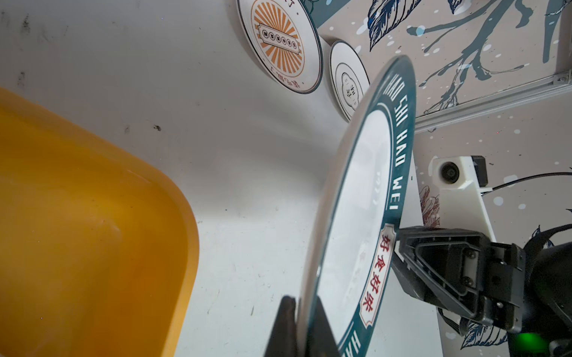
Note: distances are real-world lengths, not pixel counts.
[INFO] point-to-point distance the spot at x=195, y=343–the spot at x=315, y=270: 19.8 cm
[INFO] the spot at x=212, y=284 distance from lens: 24.5 cm
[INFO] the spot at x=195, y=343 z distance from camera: 22.6 cm
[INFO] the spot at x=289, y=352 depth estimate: 7.0 cm
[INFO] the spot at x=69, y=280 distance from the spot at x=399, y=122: 23.2 cm
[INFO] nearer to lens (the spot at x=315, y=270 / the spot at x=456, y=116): the spot at x=315, y=270
